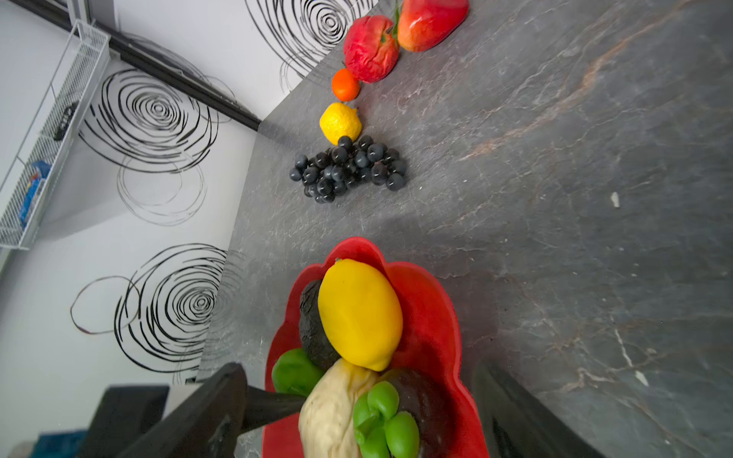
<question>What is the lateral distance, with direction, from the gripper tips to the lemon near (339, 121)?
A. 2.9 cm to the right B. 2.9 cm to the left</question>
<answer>B</answer>
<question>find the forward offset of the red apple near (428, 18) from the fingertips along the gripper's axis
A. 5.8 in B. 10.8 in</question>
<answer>B</answer>
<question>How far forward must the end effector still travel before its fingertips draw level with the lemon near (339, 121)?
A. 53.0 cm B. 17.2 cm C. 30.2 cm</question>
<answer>C</answer>
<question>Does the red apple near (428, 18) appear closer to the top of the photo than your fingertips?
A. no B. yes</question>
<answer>B</answer>
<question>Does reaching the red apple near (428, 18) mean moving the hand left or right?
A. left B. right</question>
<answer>B</answer>
